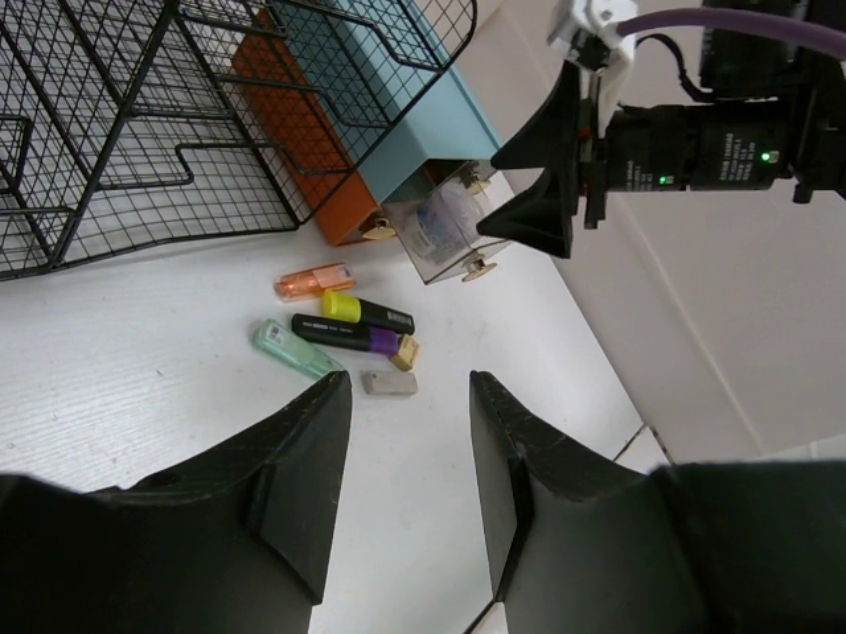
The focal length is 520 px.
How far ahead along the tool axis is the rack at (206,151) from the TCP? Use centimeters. 33.5 centimeters ahead.
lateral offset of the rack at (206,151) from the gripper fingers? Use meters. 0.193 meters left.
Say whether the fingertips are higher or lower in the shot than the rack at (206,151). The fingertips are lower in the shot.
